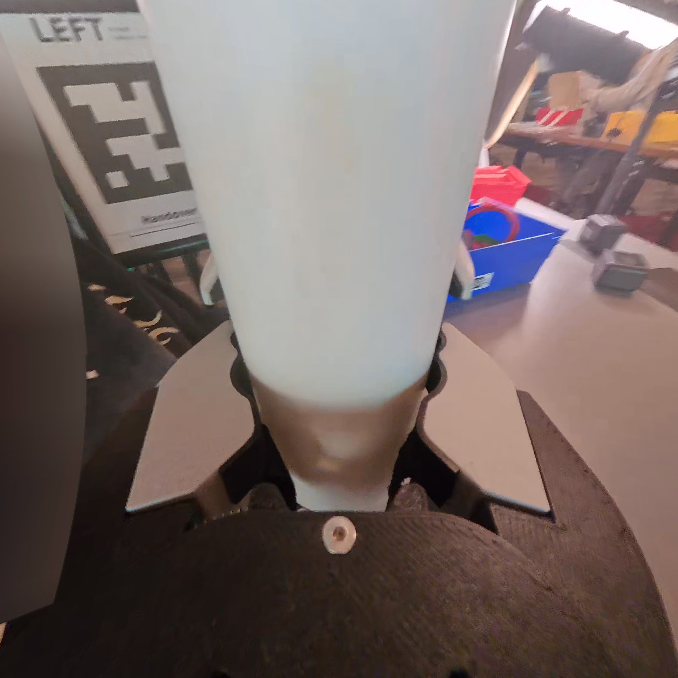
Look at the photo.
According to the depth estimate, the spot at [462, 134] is 0.059m from the camera.
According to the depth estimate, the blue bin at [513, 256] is 0.482m from the camera.
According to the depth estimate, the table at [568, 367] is 0.391m from the camera.
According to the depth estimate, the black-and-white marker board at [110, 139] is 0.393m from the camera.
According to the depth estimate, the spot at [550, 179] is 2.635m from the camera.
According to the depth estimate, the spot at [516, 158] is 2.846m from the camera.
